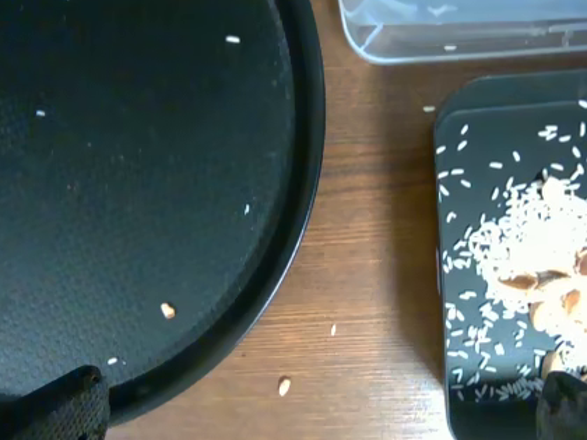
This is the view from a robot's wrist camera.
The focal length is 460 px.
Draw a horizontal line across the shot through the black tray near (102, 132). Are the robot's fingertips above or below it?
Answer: Below
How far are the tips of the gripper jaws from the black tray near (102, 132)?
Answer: About 21.5 centimetres
